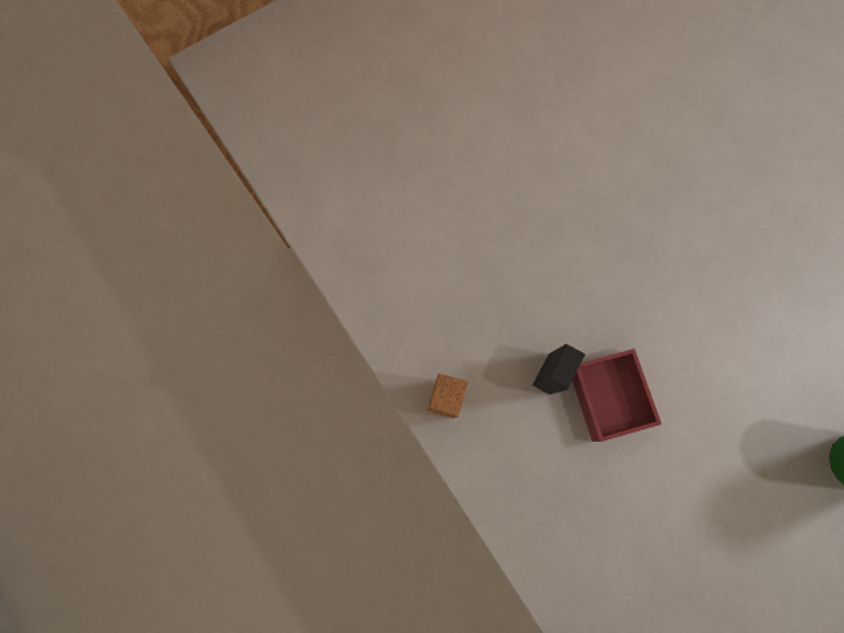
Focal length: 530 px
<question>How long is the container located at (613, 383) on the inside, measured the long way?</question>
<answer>~3 inches.</answer>
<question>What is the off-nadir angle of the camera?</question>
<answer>~12°.</answer>
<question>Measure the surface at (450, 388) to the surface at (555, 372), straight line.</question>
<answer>~4 inches.</answer>
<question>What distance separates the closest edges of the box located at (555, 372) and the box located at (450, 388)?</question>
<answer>~3 inches.</answer>
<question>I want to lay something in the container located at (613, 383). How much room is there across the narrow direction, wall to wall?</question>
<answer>~2 inches.</answer>
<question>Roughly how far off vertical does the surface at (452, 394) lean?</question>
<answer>~90°.</answer>
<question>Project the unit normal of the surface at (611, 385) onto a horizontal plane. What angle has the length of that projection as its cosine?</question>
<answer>~90°.</answer>
